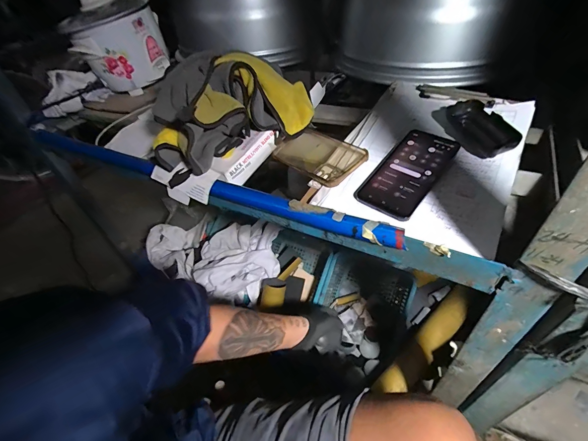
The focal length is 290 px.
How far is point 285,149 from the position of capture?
545 mm

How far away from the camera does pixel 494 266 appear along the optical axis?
294 mm

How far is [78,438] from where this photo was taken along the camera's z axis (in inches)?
6.60

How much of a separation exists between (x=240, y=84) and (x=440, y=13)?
49.9cm

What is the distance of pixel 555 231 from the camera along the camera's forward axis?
24.1 cm

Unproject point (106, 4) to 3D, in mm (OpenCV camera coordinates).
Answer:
(-413, -477, 649)

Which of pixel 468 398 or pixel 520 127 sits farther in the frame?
pixel 468 398

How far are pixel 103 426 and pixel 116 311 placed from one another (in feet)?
0.239

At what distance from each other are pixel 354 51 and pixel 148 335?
828 mm

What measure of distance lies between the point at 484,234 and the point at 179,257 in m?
0.874

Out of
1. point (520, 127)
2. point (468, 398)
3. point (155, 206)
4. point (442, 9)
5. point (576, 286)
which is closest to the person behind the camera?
point (576, 286)

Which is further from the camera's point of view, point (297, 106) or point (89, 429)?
point (297, 106)

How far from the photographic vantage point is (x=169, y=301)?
1.215ft

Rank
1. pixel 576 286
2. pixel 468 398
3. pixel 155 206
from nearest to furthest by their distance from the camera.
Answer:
1. pixel 576 286
2. pixel 468 398
3. pixel 155 206

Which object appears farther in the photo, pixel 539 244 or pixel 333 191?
pixel 333 191

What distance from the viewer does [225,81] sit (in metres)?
0.438

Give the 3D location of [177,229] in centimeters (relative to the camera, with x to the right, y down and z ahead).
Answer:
(-42.5, 3.2, 107.4)

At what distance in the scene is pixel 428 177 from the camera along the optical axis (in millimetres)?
402

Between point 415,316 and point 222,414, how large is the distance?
564 mm

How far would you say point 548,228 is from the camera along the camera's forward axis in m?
0.243

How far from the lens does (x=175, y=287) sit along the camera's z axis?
1.283 ft

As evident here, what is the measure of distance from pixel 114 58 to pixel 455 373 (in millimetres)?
894

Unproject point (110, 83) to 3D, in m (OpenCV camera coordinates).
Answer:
(-0.445, -0.332, 0.713)
